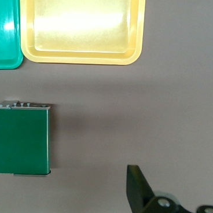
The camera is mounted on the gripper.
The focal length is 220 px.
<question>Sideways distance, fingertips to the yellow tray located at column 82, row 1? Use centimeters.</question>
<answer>Relative to the jaws, the side-to-side position of the yellow tray located at column 82, row 1 is 2.4cm right.</answer>
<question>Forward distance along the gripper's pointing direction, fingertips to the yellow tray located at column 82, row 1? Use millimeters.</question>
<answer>The forward offset of the yellow tray located at column 82, row 1 from the gripper's fingertips along the gripper's pointing direction is 361mm.</answer>
